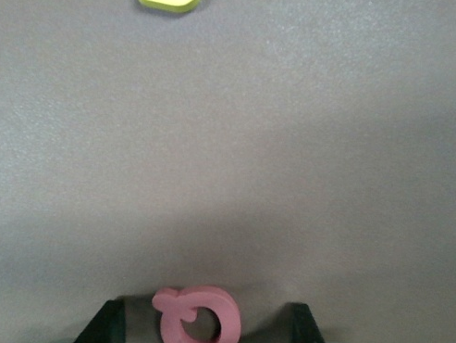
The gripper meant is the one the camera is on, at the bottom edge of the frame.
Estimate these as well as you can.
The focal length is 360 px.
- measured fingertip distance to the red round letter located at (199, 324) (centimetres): 1.4
